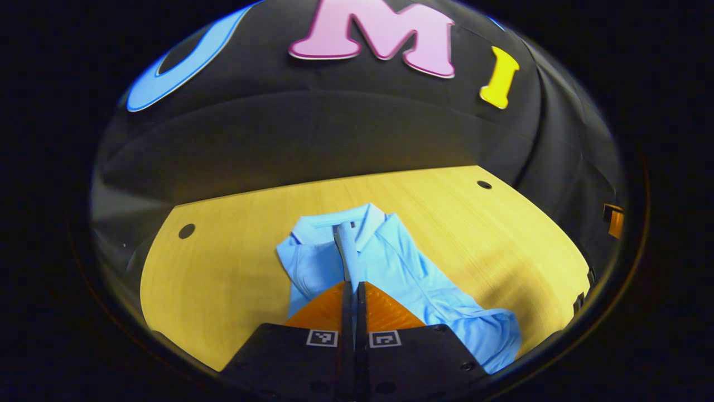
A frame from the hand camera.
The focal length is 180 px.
the wooden table seen at (x=223, y=268) distance from viewpoint	21 centimetres.
which farther the surface at (x=378, y=126) vs the light blue polo shirt seen at (x=390, y=268)	The surface at (x=378, y=126).
the surface at (x=442, y=96) depth value	29 centimetres.
the surface at (x=485, y=305) camera distance	16 centimetres.
